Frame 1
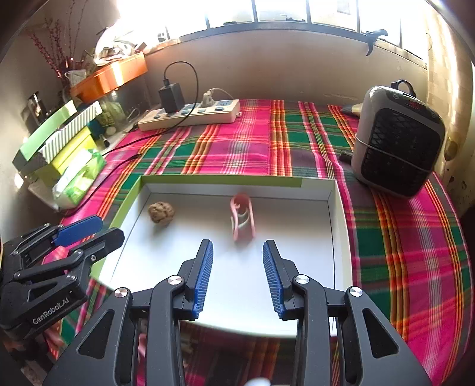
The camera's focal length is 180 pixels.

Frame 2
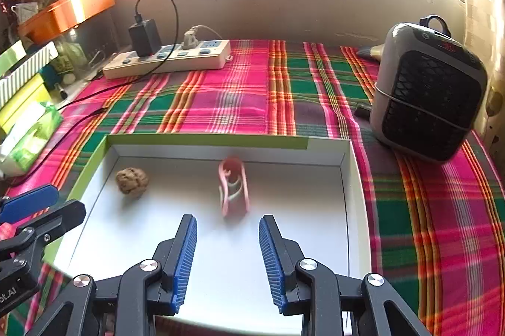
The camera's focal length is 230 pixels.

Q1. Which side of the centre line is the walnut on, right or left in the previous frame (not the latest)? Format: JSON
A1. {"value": "left"}

